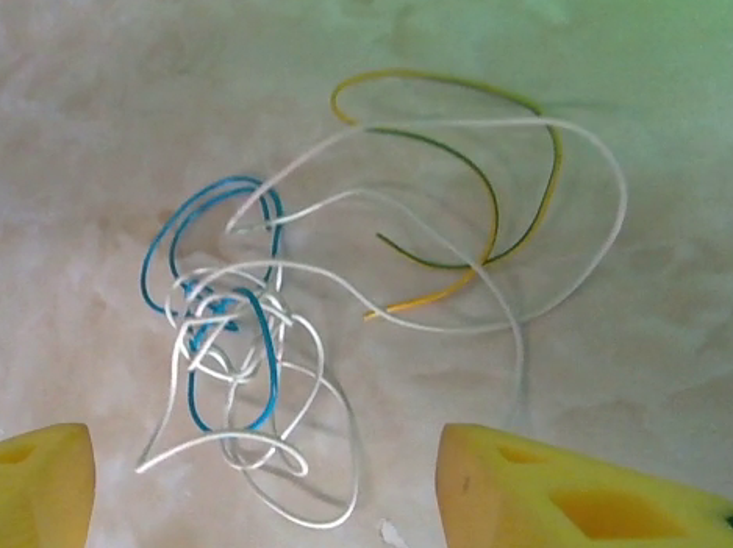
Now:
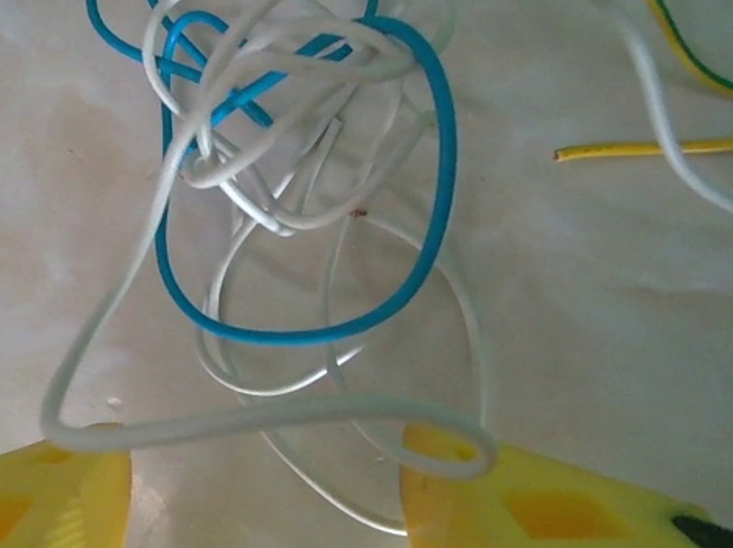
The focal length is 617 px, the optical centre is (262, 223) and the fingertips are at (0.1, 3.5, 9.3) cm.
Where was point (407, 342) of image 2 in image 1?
[320, 426]
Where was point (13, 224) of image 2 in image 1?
[126, 408]
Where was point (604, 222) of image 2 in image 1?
[397, 345]
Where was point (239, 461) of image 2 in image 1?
[251, 513]
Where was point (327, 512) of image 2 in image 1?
[298, 531]
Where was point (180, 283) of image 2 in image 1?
[203, 419]
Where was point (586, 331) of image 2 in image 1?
[400, 403]
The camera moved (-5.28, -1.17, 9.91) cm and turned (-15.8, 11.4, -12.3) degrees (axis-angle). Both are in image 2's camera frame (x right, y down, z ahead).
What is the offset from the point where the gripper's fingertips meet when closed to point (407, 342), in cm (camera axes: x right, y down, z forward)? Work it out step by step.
Match in image 1: (320, 426)
Lens distortion: small
Without the rotation = (320, 426) rotated by (15.8, -11.4, 12.3) degrees = (172, 245)
Shift in x = 172 − 407 = -235 px
Pixels from centre = 172 − 262 = -90 px
Depth = (focal length × move right − pixels from centre × move ahead) ÷ shift = (617 × (-5.28) − (-90) × 9.91) ÷ (-235) = (-3257.76 − (-891.9)) ÷ (-235) = -2365.86 ÷ (-235) = 10.1 cm
Right of the camera = (x − centre x) × depth ÷ focal length = (407 − 262) × 10.1 ÷ 617 = 2.4 cm
Down from the camera = (y − centre y) × depth ÷ focal length = (342 − 223) × 10.1 ÷ 617 = 1.9 cm
From the fingertips = (right, down, depth) − fingertips = (2.4, 1.9, 10.1) − (0.1, 3.5, 9.3) = (2.3, -1.6, 0.8) cm
Would closing now pinch that exact spot? maybe
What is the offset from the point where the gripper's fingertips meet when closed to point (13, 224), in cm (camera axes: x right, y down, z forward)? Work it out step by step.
Match in image 1: (126, 408)
Lens distortion: small
Without the rotation = (126, 408) rotated by (15.8, -11.4, 12.3) degrees = (-22, 193)
Shift in x = -22 − 13 = -35 px
Pixels from centre = -22 − 262 = -284 px
Depth = (focal length × move right − pixels from centre × move ahead) ÷ shift = (617 × (-5.28) − (-284) × 9.91) ÷ (-35) = (-3257.76 − (-2814.44)) ÷ (-35) = -443.32 ÷ (-35) = 12.7 cm
Right of the camera = (x − centre x) × depth ÷ focal length = (13 − 262) × 12.7 ÷ 617 = -5.1 cm
Down from the camera = (y − centre y) × depth ÷ focal length = (224 − 223) × 12.7 ÷ 617 = 0.0 cm
From the fingertips = (right, down, depth) − fingertips = (-5.1, 0.0, 12.7) − (0.1, 3.5, 9.3) = (-5.2, -3.5, 3.4) cm
Would closing now pinch that exact spot? no
